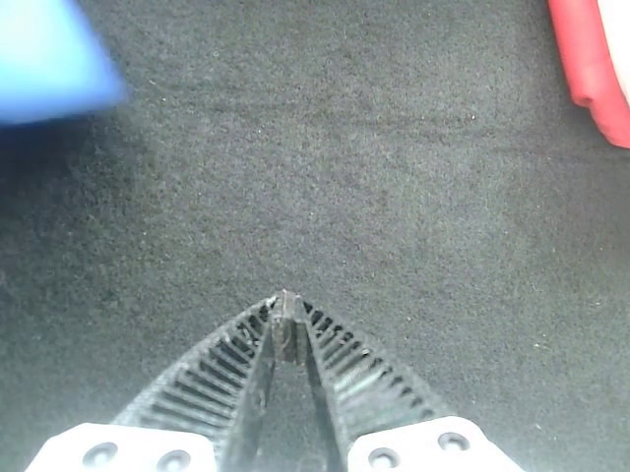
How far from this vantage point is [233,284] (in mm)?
151

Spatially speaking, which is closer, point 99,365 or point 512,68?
point 99,365

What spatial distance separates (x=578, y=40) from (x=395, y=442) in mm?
172

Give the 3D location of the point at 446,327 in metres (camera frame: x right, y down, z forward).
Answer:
(0.046, 0.033, 0.152)

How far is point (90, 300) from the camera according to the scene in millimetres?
145

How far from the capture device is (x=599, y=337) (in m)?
0.155

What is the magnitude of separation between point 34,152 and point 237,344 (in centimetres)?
10.9

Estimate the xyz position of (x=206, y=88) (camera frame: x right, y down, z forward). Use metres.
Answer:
(-0.039, -0.054, 0.170)

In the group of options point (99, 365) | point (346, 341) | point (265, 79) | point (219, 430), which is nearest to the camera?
point (219, 430)

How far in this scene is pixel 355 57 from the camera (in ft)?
0.586

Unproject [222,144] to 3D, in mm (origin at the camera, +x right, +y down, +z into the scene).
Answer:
(-32, -31, 164)

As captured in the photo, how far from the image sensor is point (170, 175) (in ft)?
0.523

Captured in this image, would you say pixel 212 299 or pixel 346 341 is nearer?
pixel 346 341

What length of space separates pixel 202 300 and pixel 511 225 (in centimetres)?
11.3

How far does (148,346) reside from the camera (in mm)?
143

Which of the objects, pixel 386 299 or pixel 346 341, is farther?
pixel 386 299

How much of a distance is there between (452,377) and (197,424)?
0.095 m

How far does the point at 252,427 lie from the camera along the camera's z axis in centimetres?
9.5

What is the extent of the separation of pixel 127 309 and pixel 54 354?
0.025m

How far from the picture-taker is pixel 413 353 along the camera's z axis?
5.86 inches

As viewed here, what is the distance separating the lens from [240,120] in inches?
6.59

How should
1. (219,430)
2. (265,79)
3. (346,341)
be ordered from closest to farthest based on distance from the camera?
(219,430) → (346,341) → (265,79)

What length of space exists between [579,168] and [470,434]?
0.446ft
